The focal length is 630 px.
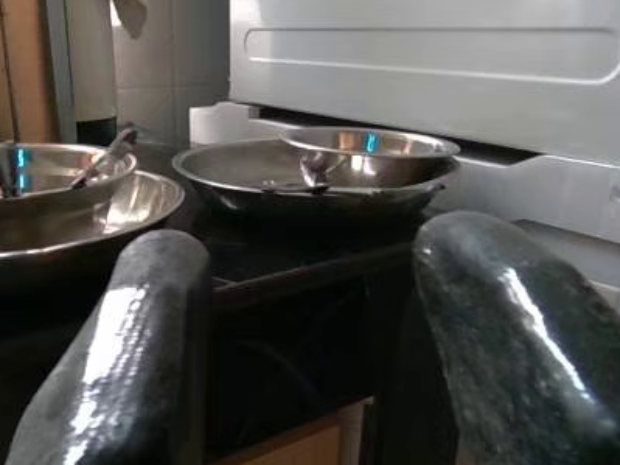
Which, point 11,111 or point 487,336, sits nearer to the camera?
point 487,336

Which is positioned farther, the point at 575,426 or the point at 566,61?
the point at 566,61

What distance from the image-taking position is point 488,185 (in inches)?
18.60

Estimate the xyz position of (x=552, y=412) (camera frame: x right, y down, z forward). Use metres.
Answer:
(0.023, 0.018, 0.063)

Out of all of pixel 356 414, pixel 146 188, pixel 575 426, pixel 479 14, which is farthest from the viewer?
pixel 479 14

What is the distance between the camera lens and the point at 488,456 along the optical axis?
74 mm

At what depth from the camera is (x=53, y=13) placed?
0.49 meters

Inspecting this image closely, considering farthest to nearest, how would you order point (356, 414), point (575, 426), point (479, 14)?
1. point (479, 14)
2. point (356, 414)
3. point (575, 426)

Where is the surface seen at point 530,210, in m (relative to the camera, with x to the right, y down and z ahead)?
(0.148, -0.014, 0.452)

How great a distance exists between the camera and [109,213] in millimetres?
317

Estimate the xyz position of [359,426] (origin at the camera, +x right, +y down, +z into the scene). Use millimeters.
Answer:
(31, 128, 415)

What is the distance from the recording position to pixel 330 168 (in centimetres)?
42.9

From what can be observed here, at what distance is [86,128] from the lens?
0.59 m

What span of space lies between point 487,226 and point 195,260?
4.1cm

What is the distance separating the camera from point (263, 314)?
32.4cm

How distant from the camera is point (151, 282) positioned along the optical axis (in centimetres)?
7.5

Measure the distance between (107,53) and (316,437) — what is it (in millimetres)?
431

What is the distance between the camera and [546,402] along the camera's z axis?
0.06m

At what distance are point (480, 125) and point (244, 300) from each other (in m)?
0.26

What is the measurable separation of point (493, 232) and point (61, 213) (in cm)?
24.2

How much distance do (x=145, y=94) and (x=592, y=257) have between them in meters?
0.58

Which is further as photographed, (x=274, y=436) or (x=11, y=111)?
(x=11, y=111)

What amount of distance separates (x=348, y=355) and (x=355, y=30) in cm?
30.8
